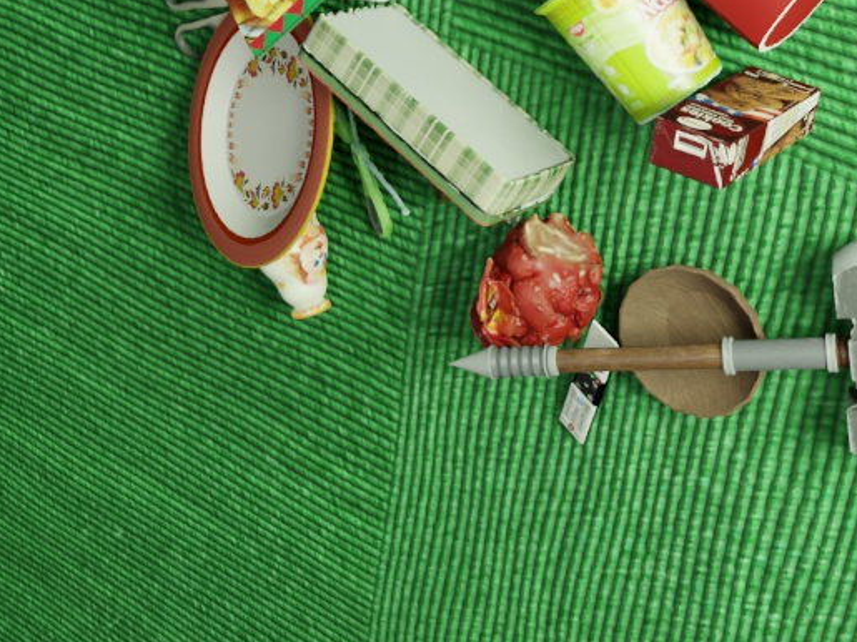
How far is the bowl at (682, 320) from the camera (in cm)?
111.2
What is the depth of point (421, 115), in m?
1.124
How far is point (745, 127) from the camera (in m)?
0.972
